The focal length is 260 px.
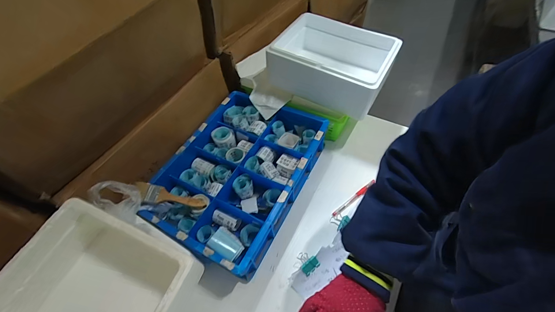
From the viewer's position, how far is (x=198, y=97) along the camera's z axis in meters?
0.713

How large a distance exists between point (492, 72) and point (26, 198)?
70.5 centimetres

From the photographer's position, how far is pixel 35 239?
36.7 centimetres

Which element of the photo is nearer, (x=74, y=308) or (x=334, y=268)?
(x=74, y=308)

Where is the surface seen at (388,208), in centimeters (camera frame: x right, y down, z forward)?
(15.4, 7.3, 35.6)

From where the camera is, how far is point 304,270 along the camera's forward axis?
55.1 cm

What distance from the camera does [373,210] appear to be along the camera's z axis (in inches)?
14.64

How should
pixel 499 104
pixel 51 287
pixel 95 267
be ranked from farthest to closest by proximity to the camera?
pixel 95 267 → pixel 51 287 → pixel 499 104

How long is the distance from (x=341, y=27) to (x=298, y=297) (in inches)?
26.94

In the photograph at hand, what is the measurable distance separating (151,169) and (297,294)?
44.7 centimetres

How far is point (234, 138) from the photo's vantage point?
732 mm

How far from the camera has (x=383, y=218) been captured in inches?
13.61

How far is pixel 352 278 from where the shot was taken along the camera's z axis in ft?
1.181

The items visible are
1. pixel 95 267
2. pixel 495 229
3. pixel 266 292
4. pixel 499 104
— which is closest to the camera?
pixel 495 229

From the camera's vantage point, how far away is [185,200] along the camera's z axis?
585mm

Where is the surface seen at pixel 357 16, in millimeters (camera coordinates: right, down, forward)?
(483, -842, 1547)

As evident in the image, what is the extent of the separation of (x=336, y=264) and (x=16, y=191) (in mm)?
610

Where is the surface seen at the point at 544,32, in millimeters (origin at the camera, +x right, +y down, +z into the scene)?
(994, -460, 953)

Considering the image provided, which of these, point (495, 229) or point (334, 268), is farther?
point (334, 268)

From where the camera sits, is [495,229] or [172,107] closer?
[495,229]

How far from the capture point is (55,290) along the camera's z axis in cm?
40.1

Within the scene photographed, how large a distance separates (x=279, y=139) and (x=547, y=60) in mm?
550

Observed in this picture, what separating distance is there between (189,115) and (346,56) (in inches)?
18.97
